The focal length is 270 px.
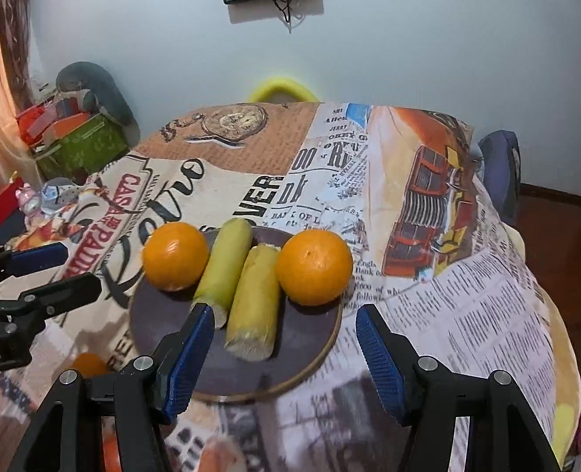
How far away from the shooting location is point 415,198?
317 mm

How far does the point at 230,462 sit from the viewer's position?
0.13 meters

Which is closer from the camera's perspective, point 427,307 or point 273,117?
point 427,307

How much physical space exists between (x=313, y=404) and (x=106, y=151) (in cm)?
163.6

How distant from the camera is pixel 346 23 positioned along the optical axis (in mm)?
873

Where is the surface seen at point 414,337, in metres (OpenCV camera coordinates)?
(0.102, 0.081, 0.196)

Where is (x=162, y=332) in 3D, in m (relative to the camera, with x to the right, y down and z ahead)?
(-0.113, 0.086, 0.213)

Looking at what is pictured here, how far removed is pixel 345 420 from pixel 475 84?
4.527 ft

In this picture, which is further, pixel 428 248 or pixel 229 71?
pixel 229 71

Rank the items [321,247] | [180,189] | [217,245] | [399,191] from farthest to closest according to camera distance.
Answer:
[180,189]
[399,191]
[217,245]
[321,247]

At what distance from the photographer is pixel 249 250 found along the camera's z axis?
10.37 inches

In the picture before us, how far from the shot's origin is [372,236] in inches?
11.29

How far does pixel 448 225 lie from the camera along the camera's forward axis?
0.29 meters

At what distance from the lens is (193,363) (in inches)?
3.15

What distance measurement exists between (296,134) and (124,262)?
0.35 meters

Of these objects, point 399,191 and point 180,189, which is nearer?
point 399,191

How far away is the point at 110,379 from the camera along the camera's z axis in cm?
6.1

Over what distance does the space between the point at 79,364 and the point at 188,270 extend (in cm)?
14.0

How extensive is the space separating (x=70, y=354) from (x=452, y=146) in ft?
2.02

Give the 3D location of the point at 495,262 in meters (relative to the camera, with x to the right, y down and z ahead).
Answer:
(0.225, 0.028, 0.238)

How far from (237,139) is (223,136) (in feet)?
0.09

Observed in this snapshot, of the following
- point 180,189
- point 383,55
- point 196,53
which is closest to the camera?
point 180,189

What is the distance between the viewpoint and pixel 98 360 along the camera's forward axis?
18.1cm
